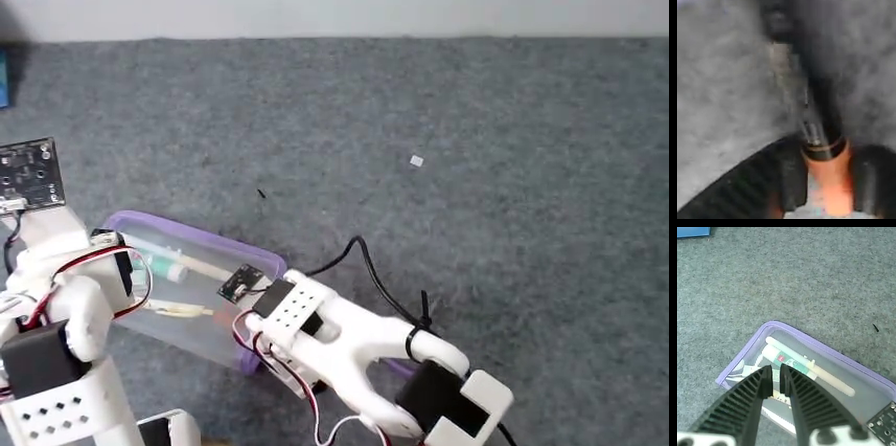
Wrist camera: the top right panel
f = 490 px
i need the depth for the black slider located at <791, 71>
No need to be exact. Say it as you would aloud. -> eleven centimetres
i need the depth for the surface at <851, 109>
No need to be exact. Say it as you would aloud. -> twelve centimetres
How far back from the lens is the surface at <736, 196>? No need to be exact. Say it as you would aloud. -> eleven centimetres
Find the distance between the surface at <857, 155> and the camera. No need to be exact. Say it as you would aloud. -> thirteen centimetres
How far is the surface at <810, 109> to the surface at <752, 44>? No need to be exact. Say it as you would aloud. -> two centimetres
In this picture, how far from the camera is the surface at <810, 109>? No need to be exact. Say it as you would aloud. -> twelve centimetres
